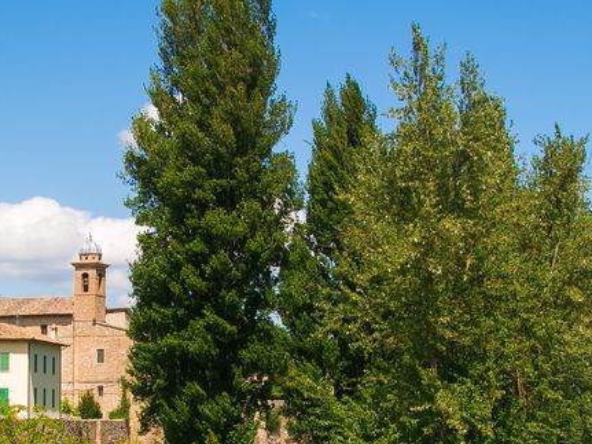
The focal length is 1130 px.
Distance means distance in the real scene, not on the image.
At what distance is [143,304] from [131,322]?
2.40 feet

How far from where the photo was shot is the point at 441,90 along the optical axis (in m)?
34.3

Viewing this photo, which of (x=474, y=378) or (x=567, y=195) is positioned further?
(x=567, y=195)

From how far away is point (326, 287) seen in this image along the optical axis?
39972 millimetres

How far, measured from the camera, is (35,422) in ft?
108

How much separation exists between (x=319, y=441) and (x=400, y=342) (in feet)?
27.4

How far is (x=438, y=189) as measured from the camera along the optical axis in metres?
32.7

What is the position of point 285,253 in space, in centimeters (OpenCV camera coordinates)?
(-39, 110, 3924)

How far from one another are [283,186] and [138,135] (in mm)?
5679

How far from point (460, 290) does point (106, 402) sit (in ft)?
162

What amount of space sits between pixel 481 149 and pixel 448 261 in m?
3.49

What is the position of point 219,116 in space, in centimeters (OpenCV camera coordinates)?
(-258, -352, 3800)

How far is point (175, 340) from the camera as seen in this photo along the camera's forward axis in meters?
36.0

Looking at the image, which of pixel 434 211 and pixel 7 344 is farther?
pixel 7 344

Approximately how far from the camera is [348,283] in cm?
4091

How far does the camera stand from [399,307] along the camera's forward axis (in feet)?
106

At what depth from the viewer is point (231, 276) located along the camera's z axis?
1455 inches

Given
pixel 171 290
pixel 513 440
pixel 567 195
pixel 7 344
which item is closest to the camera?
pixel 513 440

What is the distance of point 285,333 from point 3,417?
9.85m

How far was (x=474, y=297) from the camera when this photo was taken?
3185 centimetres

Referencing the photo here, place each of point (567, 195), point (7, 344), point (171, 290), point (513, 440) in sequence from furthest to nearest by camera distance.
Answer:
point (7, 344)
point (567, 195)
point (171, 290)
point (513, 440)

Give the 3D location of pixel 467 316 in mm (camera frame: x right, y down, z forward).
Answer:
(4754, 2642, 31738)

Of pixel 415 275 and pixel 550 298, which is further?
pixel 550 298
